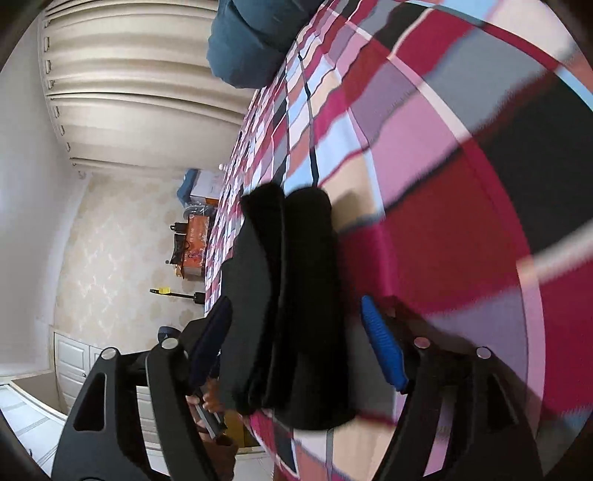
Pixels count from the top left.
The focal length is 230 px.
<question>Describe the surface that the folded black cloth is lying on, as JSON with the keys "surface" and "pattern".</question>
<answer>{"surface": "fabric cover", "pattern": "multicoloured checks"}</answer>
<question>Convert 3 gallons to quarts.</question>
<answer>12 quarts</answer>
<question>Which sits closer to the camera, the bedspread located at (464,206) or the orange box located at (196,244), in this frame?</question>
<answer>bedspread</answer>
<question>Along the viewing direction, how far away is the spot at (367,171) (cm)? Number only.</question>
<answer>13.9</answer>
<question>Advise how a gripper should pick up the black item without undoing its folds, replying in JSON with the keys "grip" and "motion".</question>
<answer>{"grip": "pinch all the folded layers together", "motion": "lift slowly and keep it level"}</answer>
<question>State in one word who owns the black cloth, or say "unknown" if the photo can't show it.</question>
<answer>Unknown</answer>
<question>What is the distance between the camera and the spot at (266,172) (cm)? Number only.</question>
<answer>38.9</answer>
